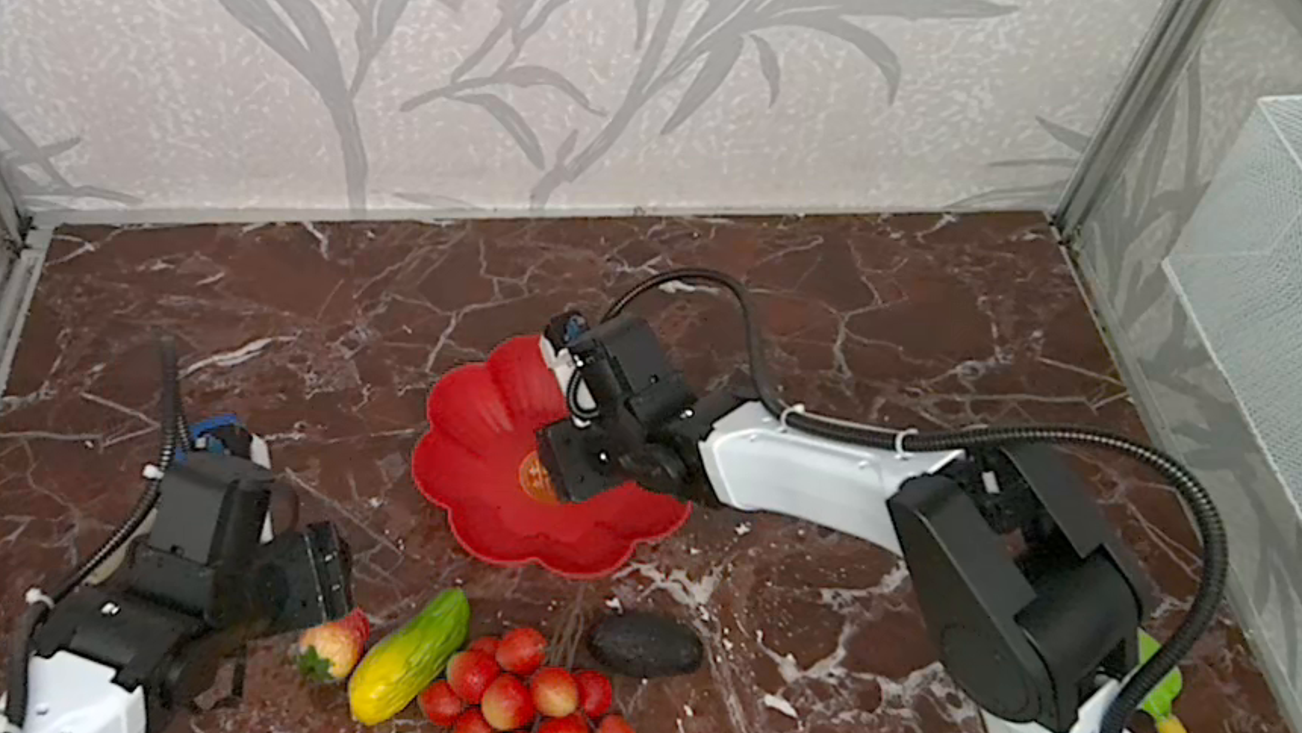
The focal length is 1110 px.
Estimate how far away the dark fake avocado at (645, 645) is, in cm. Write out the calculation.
Opposite edges: (589, 645), (701, 645)
Actual span ≈ 9.0 cm
Span in the image = 701 − 589 = 112 px
Depth = focal length × actual span ÷ span in the image = 1110 × 9.0 ÷ 112 = 89.2 cm
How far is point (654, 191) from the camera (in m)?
1.258
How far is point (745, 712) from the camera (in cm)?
89.4
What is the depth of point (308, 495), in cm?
101.6
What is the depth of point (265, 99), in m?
1.158
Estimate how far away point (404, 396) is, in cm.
109.1
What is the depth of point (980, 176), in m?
1.254
